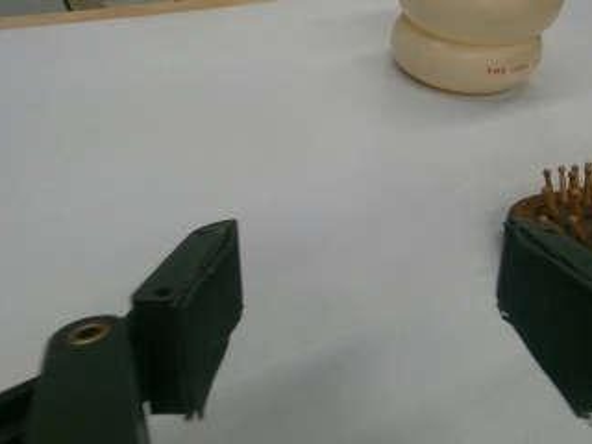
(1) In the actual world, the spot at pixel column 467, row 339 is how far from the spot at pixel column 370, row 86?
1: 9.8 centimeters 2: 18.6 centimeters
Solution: 2: 18.6 centimeters
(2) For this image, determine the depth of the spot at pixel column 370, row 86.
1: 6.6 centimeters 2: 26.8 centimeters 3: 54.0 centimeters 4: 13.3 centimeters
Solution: 2: 26.8 centimeters
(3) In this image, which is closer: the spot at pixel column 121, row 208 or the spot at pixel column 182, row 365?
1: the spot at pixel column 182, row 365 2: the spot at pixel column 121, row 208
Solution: 1: the spot at pixel column 182, row 365
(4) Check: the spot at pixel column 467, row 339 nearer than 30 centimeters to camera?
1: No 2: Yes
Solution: 2: Yes
